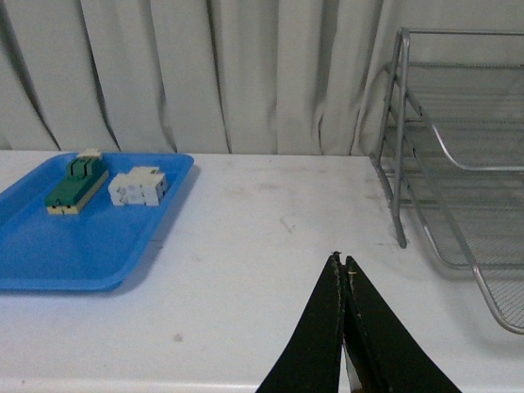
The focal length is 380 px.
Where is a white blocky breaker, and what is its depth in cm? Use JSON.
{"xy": [138, 186], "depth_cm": 57.4}
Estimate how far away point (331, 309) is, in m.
0.08
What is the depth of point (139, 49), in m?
0.62
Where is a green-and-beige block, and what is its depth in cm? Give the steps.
Pixel: (76, 185)
Edges: (52, 214), (100, 156)
Apparent size = √((100 − 52)² + (214 − 156)²) = 75 px
Actual size ≈ 12.3 cm
Depth = focal length × actual size / apparent size = 380 × 12.3 / 75 = 62.3 cm
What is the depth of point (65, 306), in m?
0.42
